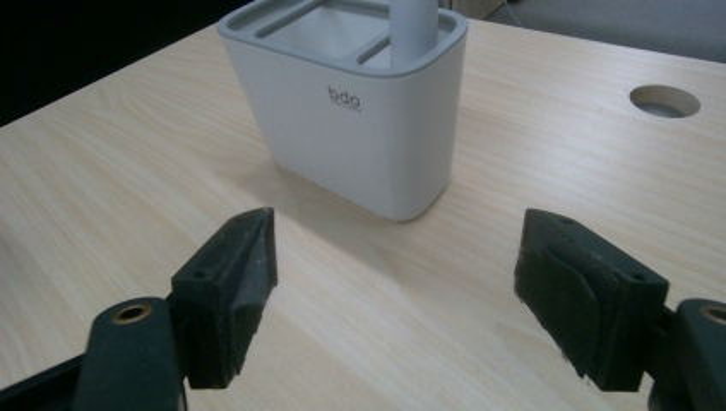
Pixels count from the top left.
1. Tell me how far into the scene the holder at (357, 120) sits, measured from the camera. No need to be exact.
8in
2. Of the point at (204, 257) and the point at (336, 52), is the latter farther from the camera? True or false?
true
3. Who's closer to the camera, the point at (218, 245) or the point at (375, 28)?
the point at (218, 245)
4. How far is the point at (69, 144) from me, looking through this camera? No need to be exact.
14in
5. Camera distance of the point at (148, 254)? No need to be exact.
10in
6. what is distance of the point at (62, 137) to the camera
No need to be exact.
15in
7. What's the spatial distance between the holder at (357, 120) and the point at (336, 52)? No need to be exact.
4in
